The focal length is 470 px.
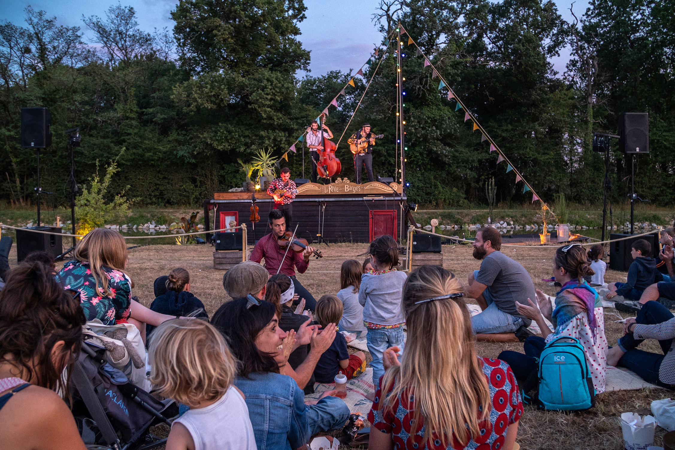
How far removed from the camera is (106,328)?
8.74 feet

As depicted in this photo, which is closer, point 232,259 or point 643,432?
point 643,432

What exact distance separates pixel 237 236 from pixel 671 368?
7106 mm

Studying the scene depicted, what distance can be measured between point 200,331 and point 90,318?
5.07 feet

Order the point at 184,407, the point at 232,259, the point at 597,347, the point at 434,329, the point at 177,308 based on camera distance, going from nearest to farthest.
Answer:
the point at 434,329 < the point at 184,407 < the point at 597,347 < the point at 177,308 < the point at 232,259

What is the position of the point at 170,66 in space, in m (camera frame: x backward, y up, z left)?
(-25.56, 8.62, 9.12)

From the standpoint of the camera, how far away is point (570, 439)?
2744 millimetres

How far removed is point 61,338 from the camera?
4.94ft

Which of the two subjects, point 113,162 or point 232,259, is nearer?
point 232,259

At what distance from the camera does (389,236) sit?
3414mm

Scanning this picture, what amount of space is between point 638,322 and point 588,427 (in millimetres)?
962

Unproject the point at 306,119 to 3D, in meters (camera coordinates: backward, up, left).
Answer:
(-22.91, 5.14, 1.51)

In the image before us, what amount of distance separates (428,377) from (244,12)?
77.7ft

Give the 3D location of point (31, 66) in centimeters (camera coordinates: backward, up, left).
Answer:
(-2469, 835, 1611)

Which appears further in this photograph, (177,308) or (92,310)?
(177,308)

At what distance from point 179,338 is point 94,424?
1.29 m

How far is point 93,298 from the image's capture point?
108 inches

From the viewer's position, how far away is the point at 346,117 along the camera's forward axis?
26312mm

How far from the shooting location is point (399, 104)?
14016mm

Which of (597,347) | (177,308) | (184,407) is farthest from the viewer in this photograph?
(177,308)

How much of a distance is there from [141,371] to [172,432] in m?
1.49

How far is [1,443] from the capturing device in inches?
46.1

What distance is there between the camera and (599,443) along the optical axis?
2.69 metres
